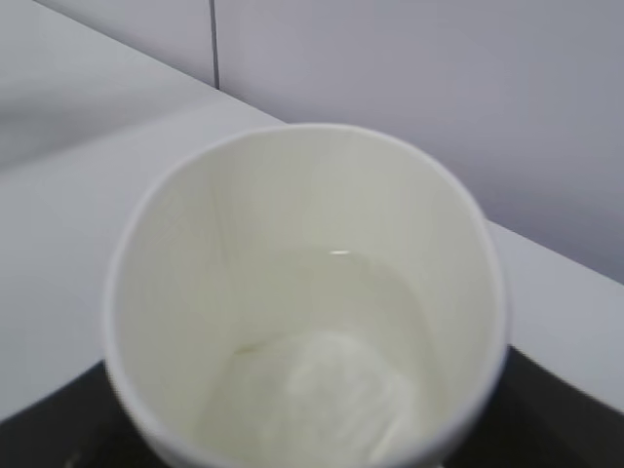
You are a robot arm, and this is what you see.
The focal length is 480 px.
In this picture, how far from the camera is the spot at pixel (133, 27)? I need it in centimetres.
Looks like 51.8 cm.
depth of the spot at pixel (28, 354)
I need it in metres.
0.204 m.
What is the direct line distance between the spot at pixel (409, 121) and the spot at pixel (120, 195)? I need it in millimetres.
approx 198 mm
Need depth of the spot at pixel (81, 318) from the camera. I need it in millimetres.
It's 222 mm away.
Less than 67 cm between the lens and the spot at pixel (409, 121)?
yep
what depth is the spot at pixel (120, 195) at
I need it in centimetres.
Looks like 30.1 cm.
